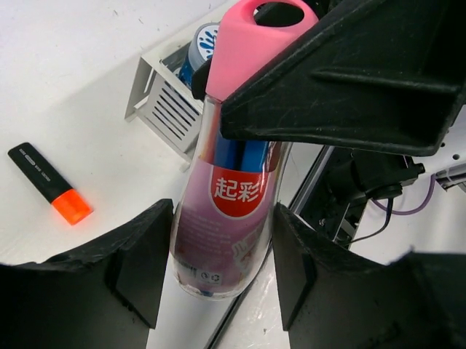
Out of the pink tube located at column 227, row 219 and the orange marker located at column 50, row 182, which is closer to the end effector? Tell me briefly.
the pink tube
